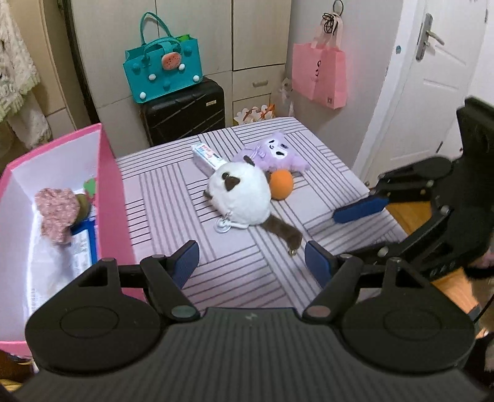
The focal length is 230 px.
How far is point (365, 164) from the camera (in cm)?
104.9
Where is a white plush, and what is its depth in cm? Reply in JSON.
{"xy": [239, 198], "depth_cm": 27.5}
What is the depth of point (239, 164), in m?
0.285
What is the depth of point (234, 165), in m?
0.284
